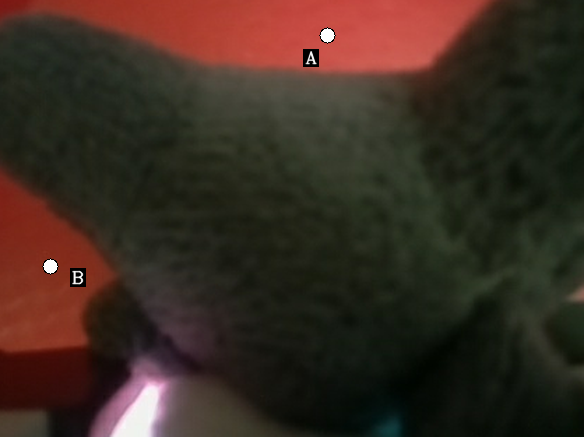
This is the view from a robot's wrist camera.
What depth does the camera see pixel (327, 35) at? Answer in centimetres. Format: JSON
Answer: {"estimate_cm": 13.4}
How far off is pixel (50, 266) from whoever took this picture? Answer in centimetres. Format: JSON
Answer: {"estimate_cm": 14.3}
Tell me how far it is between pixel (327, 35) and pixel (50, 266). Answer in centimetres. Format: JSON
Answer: {"estimate_cm": 11.0}
